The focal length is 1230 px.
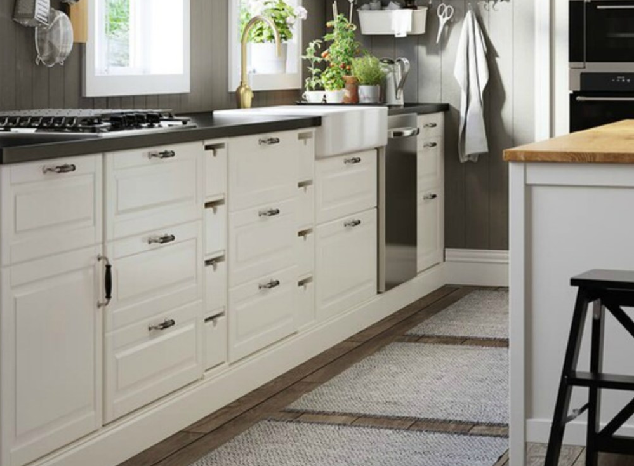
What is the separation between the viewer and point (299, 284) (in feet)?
15.6

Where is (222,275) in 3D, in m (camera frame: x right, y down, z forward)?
(-0.31, 0.14, 4.05)

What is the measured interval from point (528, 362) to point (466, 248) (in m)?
3.32

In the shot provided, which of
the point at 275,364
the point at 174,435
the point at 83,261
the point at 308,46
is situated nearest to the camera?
the point at 83,261

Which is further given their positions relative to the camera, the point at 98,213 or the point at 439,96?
the point at 439,96

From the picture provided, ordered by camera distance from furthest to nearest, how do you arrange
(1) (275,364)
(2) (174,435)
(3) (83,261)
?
(1) (275,364), (2) (174,435), (3) (83,261)

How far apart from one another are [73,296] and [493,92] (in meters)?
3.84

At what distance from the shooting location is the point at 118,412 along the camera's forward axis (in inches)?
135

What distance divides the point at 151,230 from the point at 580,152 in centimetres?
122

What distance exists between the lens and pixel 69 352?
10.3ft

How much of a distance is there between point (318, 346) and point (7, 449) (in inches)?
86.0

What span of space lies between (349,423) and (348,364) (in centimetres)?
86

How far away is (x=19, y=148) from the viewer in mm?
2847

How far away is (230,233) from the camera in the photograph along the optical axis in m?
4.10

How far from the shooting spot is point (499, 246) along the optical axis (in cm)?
661

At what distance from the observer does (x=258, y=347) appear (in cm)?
436

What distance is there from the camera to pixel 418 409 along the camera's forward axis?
4.11 metres

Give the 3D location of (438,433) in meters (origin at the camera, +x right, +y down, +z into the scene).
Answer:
(0.38, 0.62, 3.81)

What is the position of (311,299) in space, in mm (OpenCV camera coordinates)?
(-20, 262, 4863)

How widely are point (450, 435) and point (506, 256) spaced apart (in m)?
2.89

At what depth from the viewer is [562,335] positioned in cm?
335

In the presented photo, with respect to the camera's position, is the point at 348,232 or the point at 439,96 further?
the point at 439,96

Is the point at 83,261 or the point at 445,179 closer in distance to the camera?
the point at 83,261
